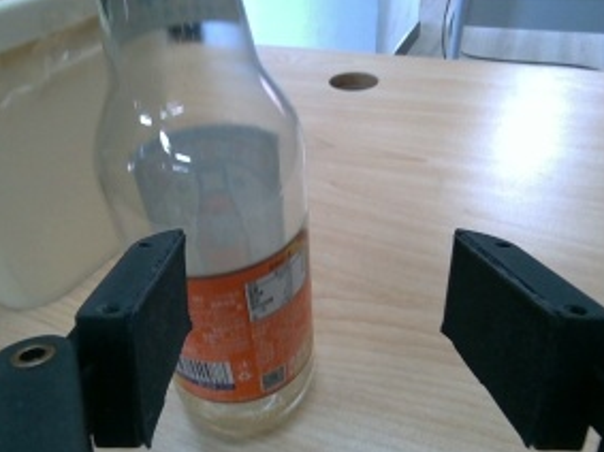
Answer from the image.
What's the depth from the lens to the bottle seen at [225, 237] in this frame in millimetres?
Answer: It's roughly 124 millimetres from the lens.
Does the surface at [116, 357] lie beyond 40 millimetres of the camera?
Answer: yes
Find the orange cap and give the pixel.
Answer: I can't find the orange cap in this picture.
